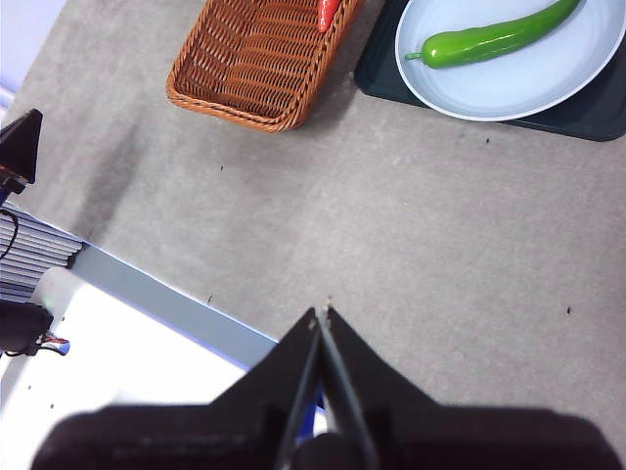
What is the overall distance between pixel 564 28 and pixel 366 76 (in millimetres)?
191

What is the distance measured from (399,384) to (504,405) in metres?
0.313

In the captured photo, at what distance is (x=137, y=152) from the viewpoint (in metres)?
0.598

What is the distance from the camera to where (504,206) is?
392mm

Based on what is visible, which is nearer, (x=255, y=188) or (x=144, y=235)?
(x=255, y=188)

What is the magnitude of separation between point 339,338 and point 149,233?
49.3cm

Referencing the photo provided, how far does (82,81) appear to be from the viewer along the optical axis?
27.13 inches

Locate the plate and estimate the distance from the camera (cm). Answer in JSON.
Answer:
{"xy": [548, 77], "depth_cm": 40.0}

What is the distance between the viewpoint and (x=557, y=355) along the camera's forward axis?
0.345 metres

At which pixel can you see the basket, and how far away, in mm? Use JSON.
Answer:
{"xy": [259, 58], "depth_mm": 541}

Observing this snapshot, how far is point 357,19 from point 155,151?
0.305 meters

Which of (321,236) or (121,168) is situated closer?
(321,236)

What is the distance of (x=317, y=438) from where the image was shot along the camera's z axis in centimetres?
7.0

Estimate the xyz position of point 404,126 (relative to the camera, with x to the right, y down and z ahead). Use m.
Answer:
(0.086, -0.110, 0.453)

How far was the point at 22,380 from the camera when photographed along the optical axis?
57.8cm

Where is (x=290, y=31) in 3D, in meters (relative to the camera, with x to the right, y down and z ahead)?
(-0.036, -0.242, 0.532)

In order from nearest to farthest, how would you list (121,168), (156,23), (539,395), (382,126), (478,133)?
1. (539,395)
2. (478,133)
3. (382,126)
4. (121,168)
5. (156,23)

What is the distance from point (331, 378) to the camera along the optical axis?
0.106 metres

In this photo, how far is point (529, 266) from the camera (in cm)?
37.0
